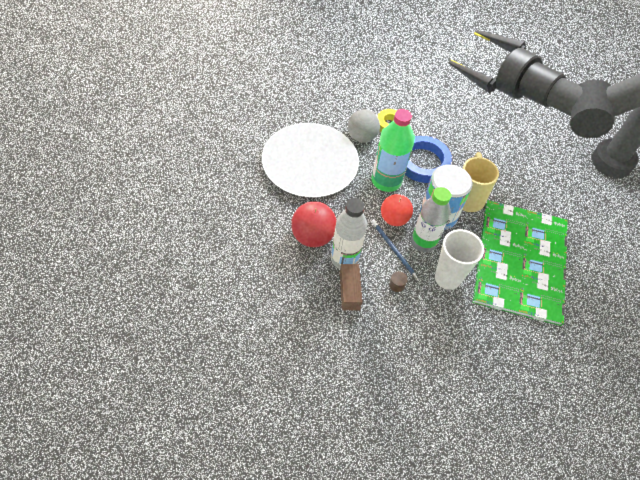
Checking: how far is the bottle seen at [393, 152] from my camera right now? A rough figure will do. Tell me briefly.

1.09 m.

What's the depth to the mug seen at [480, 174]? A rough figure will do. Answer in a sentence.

It's about 1.17 m away.

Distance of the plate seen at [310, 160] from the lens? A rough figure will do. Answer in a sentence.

The camera is 1.21 m from the plate seen at [310, 160].

